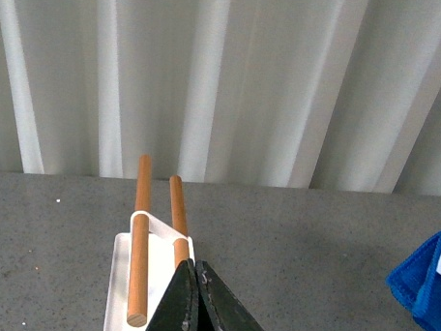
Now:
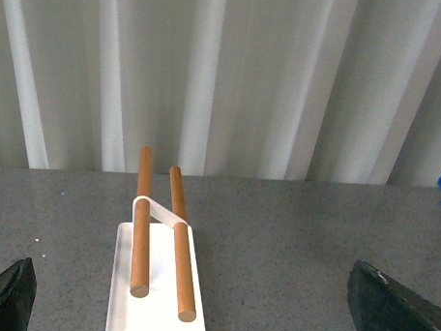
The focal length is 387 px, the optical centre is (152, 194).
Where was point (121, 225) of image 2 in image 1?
[118, 235]
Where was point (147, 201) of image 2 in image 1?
[146, 217]
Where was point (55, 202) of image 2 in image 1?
[50, 210]
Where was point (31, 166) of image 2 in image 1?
[25, 171]
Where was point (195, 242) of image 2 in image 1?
[196, 254]
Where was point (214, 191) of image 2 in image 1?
[215, 198]
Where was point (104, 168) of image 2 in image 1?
[102, 174]
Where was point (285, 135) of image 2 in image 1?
[289, 142]
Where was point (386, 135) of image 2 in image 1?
[394, 142]
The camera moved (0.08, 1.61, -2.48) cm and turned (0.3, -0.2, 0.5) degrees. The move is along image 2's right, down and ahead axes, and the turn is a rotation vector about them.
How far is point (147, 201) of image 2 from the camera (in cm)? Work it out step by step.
Same point in image 1: (146, 217)
Lens distortion: small
Corrected for the turn = (146, 217) rotated by (-0.3, 0.2, -0.5) degrees = (148, 219)
Parallax in y = 219 - 201 = 18 px
Pixels from centre = 219 - 194 = 25 px
Depth = (focal length × move down - pixels from centre × move ahead) / parallax = (387 × 1.61 - 25 × (-2.48)) / 18 = (623.07 - (-62)) / 18 = 685.07 / 18 = 38.1 cm
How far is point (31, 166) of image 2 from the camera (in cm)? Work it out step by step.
Same point in image 1: (25, 171)
Lens distortion: small
Corrected for the turn = (25, 171) rotated by (-0.3, 0.2, -0.5) degrees = (26, 174)
Parallax in y = 174 - 166 = 8 px, too small to triangulate
Depth by eye ≈ 73.9 cm
